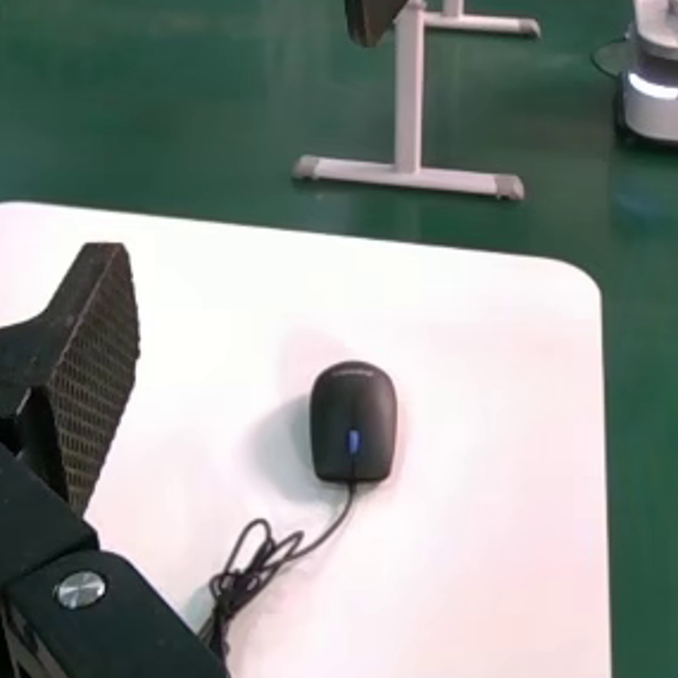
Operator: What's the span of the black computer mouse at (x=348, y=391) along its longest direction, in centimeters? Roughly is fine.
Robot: about 8cm
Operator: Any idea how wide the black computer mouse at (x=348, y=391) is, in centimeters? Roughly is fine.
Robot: about 6cm
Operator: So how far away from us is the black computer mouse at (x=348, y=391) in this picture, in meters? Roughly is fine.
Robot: about 0.68m
